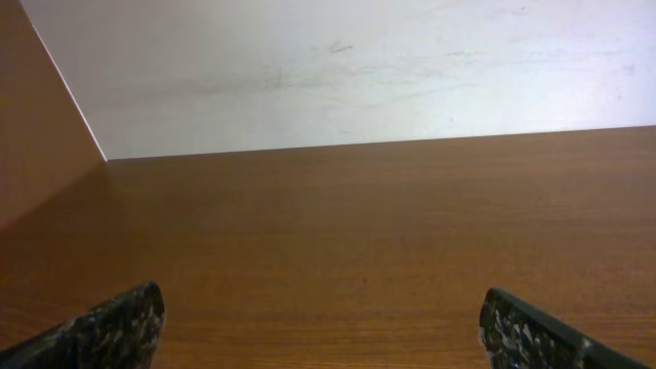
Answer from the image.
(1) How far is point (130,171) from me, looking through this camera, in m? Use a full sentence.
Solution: Relative to the camera, point (130,171) sits at a depth of 0.641 m.
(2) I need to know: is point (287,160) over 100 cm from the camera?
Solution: no
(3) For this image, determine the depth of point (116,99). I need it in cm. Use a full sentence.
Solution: The camera sees point (116,99) at a depth of 63.6 cm.
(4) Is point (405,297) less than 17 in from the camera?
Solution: yes
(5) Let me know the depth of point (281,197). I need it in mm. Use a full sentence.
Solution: Point (281,197) appears at a camera distance of 493 mm.
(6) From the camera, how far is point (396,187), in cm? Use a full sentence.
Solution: Seen from the camera, point (396,187) lies at a depth of 48.2 cm.
